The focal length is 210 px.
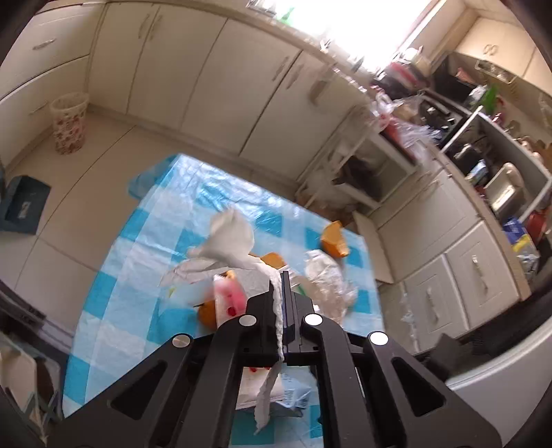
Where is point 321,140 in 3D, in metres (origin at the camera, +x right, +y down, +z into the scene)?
(0.245, -0.438, 1.033)

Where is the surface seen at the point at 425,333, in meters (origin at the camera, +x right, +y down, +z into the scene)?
(0.571, 0.416, 0.574)

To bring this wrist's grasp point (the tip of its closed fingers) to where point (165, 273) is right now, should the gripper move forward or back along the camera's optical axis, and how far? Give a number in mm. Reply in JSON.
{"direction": "forward", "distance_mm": 109}

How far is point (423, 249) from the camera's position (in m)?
0.737

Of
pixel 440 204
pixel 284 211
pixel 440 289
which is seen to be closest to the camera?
pixel 284 211

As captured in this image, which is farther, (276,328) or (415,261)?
(415,261)

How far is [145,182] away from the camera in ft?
1.458

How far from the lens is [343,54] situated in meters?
1.061

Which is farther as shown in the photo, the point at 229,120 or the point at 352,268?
the point at 229,120

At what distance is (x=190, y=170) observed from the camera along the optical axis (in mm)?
369

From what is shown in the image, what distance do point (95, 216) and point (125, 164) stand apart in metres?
0.326

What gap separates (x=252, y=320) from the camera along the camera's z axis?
3.08 inches

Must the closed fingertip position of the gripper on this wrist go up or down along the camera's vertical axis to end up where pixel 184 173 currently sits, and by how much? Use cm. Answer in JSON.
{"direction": "up", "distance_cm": 12.7}

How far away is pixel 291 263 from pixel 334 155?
30.06 inches

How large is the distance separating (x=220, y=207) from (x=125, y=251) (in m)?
0.178

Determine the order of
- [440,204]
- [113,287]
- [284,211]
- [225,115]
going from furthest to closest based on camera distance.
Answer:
[225,115] → [440,204] → [284,211] → [113,287]

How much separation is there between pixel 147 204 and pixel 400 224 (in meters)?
1.011

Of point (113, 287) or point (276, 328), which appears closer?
point (276, 328)

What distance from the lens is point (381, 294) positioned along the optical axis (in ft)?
2.809

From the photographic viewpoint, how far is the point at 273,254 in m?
0.317

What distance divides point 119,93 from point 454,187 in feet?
5.633

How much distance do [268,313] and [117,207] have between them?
85.0 centimetres

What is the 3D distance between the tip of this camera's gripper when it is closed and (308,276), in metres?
0.185

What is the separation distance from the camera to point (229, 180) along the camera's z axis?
1.342ft

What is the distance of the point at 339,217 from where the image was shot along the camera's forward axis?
3.696 feet

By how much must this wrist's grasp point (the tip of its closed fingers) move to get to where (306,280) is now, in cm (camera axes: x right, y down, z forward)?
(4.5, 4.7, 16.6)

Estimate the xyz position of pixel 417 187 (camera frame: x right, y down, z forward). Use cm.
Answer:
(69.2, -17.8, 85.5)
